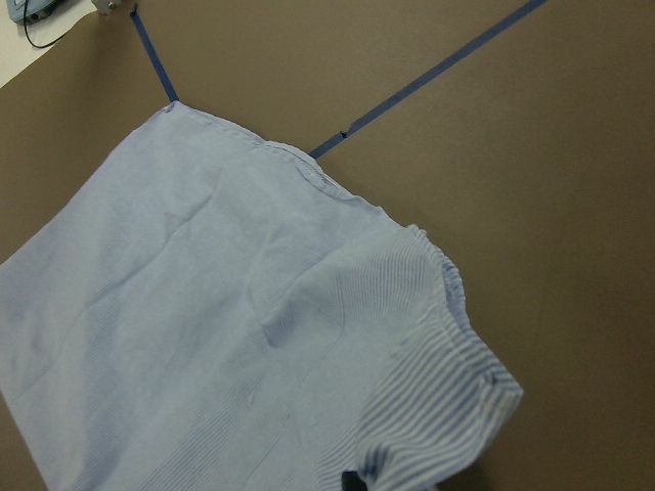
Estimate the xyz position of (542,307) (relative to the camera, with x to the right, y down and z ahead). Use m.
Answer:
(0.149, 0.044, 0.328)

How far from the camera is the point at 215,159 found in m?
0.47

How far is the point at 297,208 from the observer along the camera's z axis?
1.337 ft

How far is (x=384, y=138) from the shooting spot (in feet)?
1.37

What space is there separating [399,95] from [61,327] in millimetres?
394

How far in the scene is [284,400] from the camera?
1.182 feet

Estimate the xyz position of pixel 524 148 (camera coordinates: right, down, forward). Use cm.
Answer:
(15.3, -7.5, 37.1)

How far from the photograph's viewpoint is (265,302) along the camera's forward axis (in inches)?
15.32

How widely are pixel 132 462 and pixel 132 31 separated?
50.2cm

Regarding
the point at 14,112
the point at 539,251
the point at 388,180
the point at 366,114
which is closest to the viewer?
the point at 539,251

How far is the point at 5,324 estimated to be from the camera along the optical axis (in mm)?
495

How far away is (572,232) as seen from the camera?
1.109 ft

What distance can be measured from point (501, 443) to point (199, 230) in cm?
30.6

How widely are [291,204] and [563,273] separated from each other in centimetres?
22.0

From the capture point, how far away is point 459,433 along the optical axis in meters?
0.18

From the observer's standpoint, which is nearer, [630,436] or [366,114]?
[630,436]

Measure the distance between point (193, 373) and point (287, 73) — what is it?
0.30 meters

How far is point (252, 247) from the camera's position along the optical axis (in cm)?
41.6

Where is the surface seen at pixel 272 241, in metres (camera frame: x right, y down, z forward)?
(-0.048, -0.002, 0.406)

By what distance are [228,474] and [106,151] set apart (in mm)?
375

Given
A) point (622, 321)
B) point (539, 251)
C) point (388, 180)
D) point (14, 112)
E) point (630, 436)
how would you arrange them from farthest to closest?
point (14, 112), point (388, 180), point (539, 251), point (622, 321), point (630, 436)

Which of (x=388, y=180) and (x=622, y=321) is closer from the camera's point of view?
(x=622, y=321)

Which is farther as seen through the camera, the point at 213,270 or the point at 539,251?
the point at 213,270
